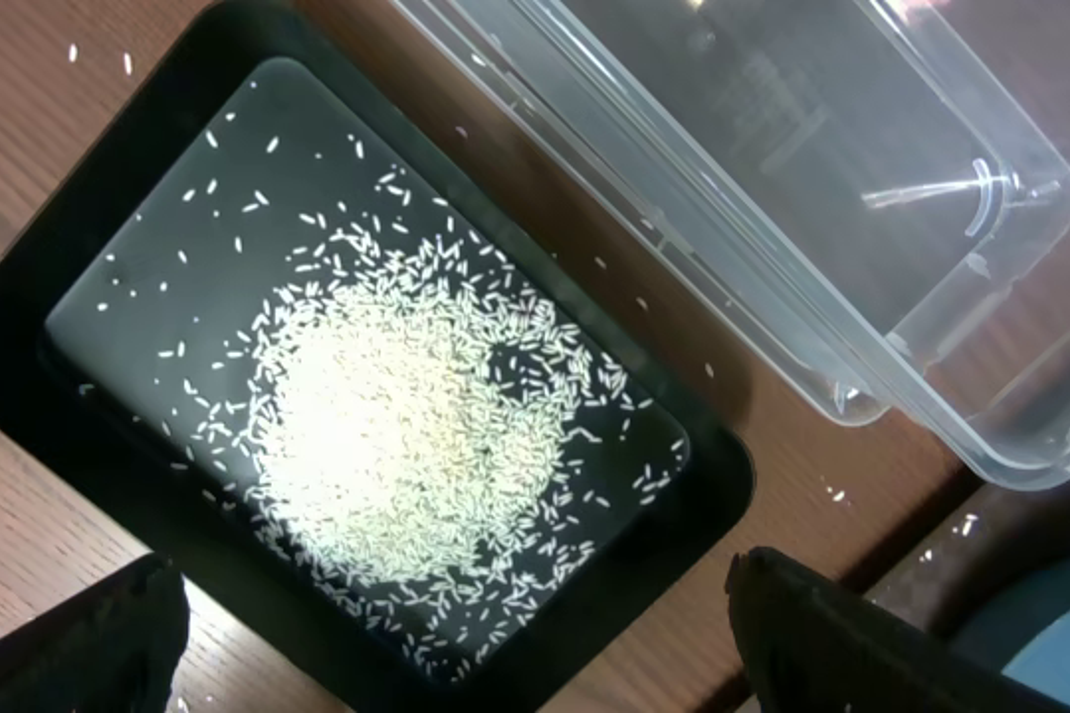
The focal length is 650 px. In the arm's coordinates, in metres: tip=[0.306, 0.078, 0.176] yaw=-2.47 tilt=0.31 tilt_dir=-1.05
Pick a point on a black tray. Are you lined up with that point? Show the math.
Black tray: pixel (14, 375)
Spot straight below the gripper: (431, 373)
Error right in the image ≈ -0.168 m
Error up in the image ≈ 0.001 m
Image right, in the arm's axes = (cos(yaw), sin(yaw)) = (cos(-2.47), sin(-2.47)) = (-0.783, -0.622)
Image up, in the arm's axes = (-sin(yaw), cos(yaw)) = (0.622, -0.783)
Move = error right × image right + error up × image up = -0.168 × (-0.783, -0.622) + 0.001 × (0.622, -0.783) = (0.132, 0.104) m
Goal = tip + move = (0.306, 0.078) + (0.132, 0.104) = (0.438, 0.182) m
Distance to move = √(0.132² + 0.104²) = 0.168 m
Lined up (within 0.02 m)? 0.168 ≥ 0.02, so no
